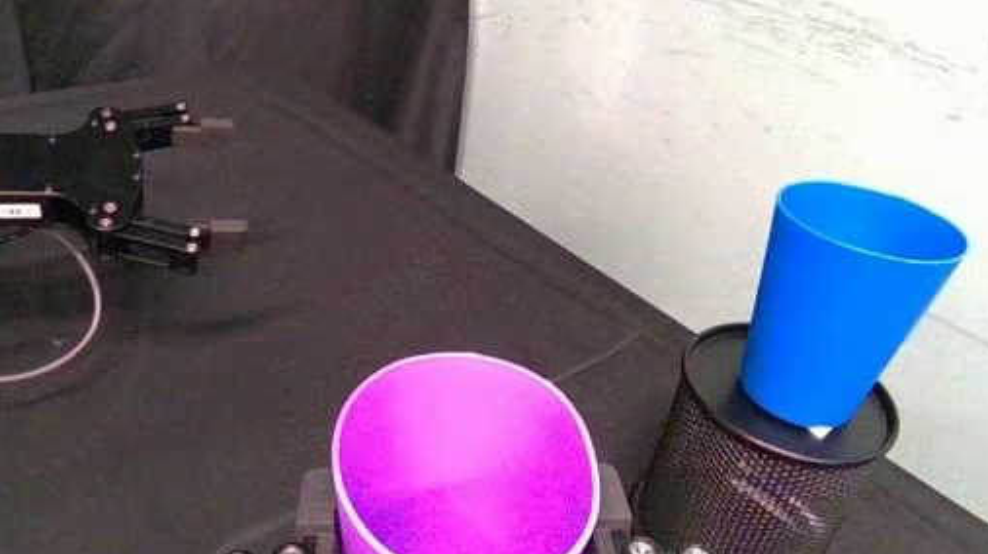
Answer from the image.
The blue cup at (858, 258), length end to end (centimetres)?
About 9.3 cm.
